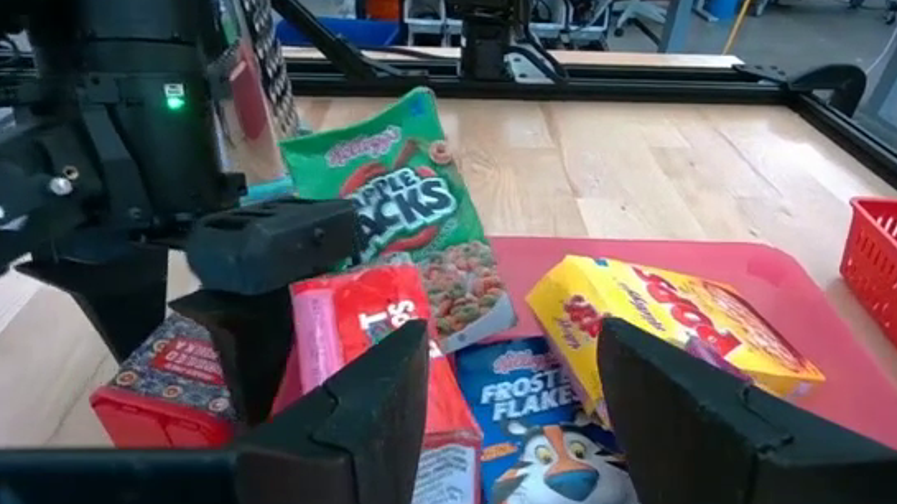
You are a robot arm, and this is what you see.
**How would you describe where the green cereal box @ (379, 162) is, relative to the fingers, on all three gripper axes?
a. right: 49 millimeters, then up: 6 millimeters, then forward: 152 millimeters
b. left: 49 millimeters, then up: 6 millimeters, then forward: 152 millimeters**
b

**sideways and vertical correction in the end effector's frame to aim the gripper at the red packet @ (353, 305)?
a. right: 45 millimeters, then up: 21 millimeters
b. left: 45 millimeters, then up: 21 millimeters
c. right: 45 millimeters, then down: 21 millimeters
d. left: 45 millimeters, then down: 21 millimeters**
d

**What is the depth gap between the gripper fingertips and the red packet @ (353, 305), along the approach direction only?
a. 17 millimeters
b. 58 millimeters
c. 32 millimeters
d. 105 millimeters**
b

